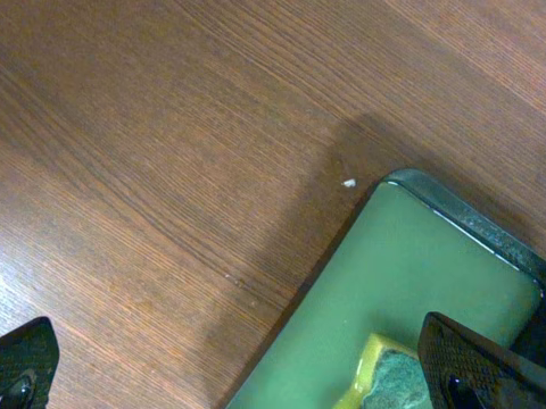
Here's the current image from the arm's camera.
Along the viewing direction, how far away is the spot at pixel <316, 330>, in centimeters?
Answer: Close to 31.0 centimeters.
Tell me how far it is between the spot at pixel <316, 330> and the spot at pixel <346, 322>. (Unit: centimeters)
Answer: That's roughly 2.6 centimeters.
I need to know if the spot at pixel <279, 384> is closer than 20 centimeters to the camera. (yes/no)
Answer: No
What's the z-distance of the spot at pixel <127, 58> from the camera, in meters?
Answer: About 0.297 meters.
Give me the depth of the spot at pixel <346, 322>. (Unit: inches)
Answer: Looks like 12.3 inches.
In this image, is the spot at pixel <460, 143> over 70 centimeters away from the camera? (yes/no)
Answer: No
